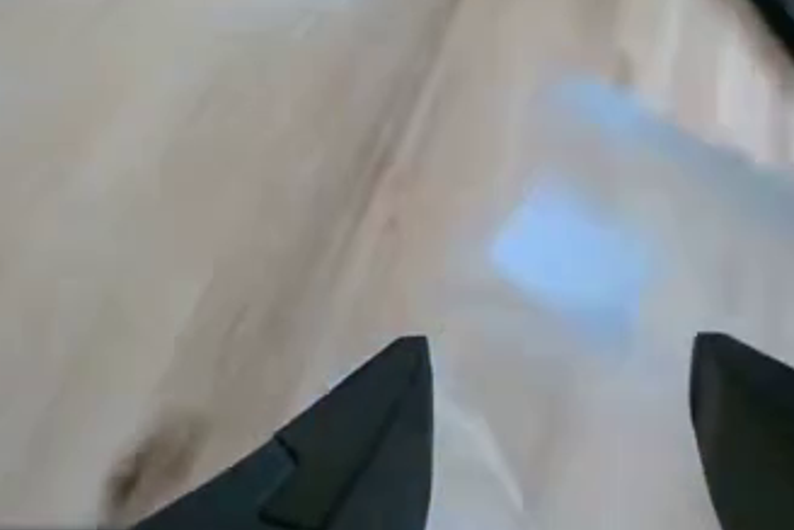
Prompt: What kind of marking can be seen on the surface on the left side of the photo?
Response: It has streaky brown wood grain with a darker, knot-like spot near the bottom.

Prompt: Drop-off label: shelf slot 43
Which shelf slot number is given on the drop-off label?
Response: The label gives shelf slot 43.

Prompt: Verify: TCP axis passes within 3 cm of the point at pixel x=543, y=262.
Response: no

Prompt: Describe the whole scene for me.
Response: The camera looks down at a pale, wood-patterned surface, with two dark gripper fingers reaching in from the bottom. On the right there is a blurry, see-through or shiny area with a bright bluish-white patch on it. The picture is soft and out of focus overall.

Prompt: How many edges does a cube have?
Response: Twelve edges

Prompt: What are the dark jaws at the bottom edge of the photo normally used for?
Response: Gripping and picking things up

